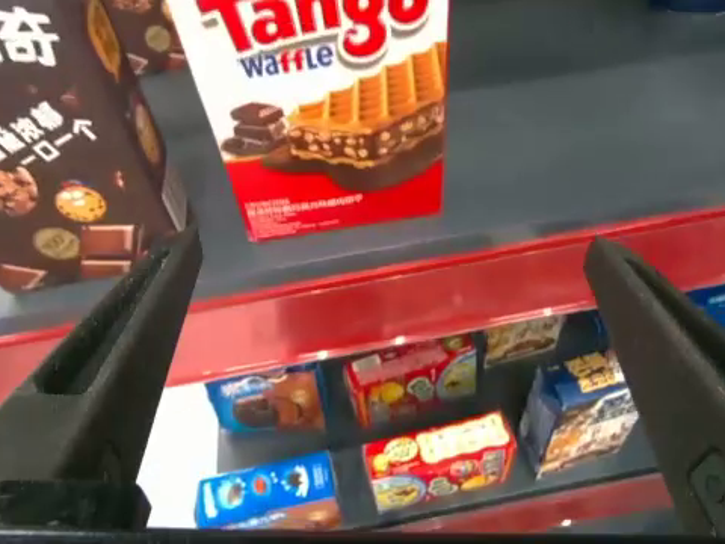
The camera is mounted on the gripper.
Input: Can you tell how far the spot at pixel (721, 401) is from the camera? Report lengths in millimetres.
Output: 79 millimetres.
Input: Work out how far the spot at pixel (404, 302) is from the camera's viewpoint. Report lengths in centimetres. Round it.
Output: 22 centimetres.
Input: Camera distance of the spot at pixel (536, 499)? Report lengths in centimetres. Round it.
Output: 49 centimetres.
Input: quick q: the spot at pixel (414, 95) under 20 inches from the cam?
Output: Yes.
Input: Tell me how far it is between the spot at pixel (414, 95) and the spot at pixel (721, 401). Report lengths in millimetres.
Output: 146 millimetres.
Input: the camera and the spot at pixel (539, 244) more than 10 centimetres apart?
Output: Yes.
